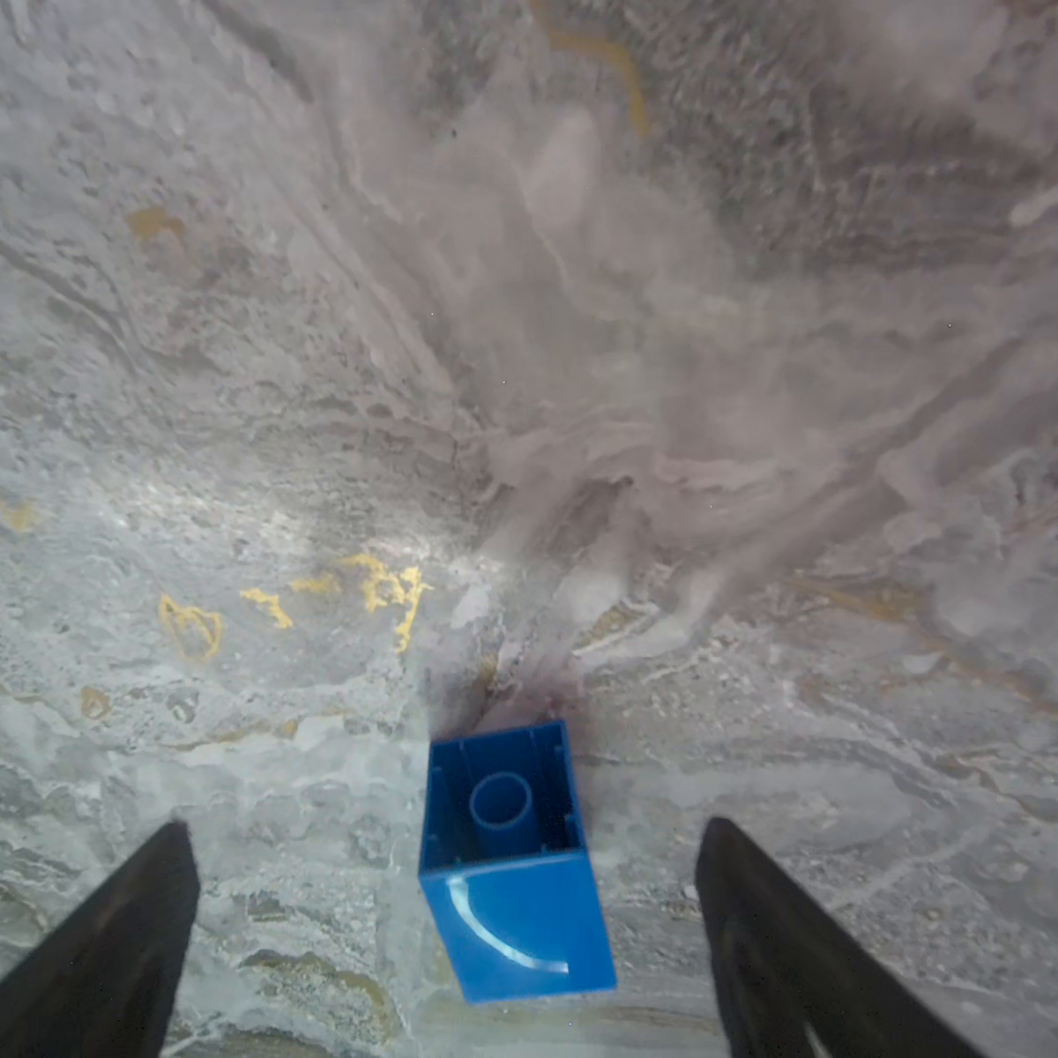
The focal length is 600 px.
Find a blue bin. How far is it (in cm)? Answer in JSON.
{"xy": [503, 857], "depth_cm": 10.8}
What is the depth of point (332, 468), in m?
0.113
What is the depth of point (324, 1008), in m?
0.182
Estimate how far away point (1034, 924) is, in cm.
15.1
